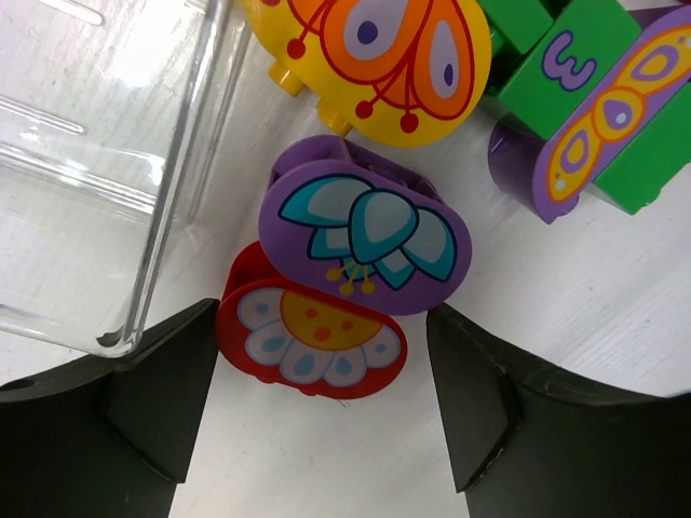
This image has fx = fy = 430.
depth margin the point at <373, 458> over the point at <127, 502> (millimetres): 122
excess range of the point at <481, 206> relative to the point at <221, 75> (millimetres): 26
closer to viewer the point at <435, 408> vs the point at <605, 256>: point at <605, 256>
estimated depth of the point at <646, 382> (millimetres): 199
